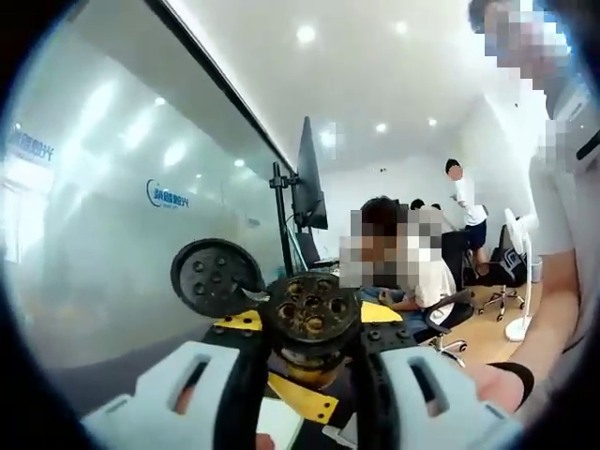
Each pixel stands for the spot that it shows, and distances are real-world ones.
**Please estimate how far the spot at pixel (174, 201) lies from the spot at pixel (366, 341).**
Just about 0.87 m.

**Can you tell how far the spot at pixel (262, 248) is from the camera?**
1.56 m, roughly.

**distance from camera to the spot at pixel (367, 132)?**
2.49 m or so.

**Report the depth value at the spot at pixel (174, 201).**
It's roughly 0.71 m from the lens.

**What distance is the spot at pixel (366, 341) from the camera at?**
About 0.07 m.

